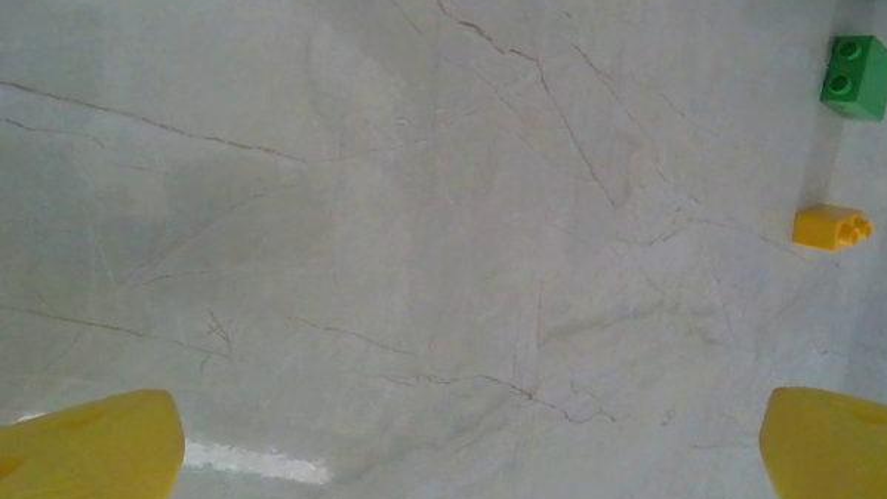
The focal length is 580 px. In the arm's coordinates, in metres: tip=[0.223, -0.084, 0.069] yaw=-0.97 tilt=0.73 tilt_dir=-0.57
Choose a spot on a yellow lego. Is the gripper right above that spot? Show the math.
Yellow lego: at (824, 227)
Where the gripper would land: (318, 318)
Error right in the image ≈ 0.243 m
Error up in the image ≈ -0.013 m (measured in the arm's xy plane; from this camera angle, the point appears above the landing spot)
Image right, in the arm's axes = (cos(yaw), sin(yaw)) = (cos(-0.97), sin(-0.97)) = (0.565, -0.825)
Image up, in the arm's axes = (-sin(yaw), cos(yaw)) = (0.825, 0.565)
Move = error right × image right + error up × image up = 0.243 × (0.565, -0.825) + (-0.013) × (0.825, 0.565) = (0.127, -0.208) m
New position = tip + move = (0.223, -0.084) + (0.127, -0.208) = (0.350, -0.292) m
Length of the move = √(0.127² + (-0.208)²) = 0.244 m
Lined up (within 0.02 m)? 0.244 ≥ 0.02, so no
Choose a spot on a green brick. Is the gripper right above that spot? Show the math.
Green brick: at (861, 73)
Where the gripper would land: (318, 318)
Error right in the image ≈ 0.255 m
Error up in the image ≈ 0.058 m
Image right, in the arm's axes = (cos(yaw), sin(yaw)) = (cos(-0.97), sin(-0.97)) = (0.565, -0.825)
Image up, in the arm's axes = (-sin(yaw), cos(yaw)) = (0.825, 0.565)
Move = error right × image right + error up × image up = 0.255 × (0.565, -0.825) + 0.058 × (0.825, 0.565) = (0.192, -0.178) m
New position = tip + move = (0.223, -0.084) + (0.192, -0.178) = (0.415, -0.262) m
Length of the move = √(0.192² + (-0.178)²) = 0.262 m
Lined up (within 0.02 m)? 0.262 ≥ 0.02, so no
